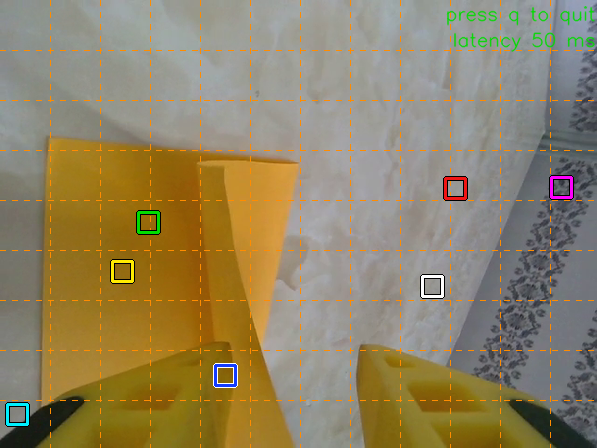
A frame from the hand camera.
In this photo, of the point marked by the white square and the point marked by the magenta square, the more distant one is the point marked by the magenta square.
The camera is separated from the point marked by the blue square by 0.09 m.
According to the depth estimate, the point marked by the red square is 0.36 m from the camera.
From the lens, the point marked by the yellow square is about 0.11 m away.
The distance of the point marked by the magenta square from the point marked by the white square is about 0.49 m.
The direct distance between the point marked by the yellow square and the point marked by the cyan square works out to 0.05 m.
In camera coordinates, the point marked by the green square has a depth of 0.12 m.
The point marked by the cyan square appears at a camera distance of 0.10 m.
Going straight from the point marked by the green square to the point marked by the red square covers 0.33 m.
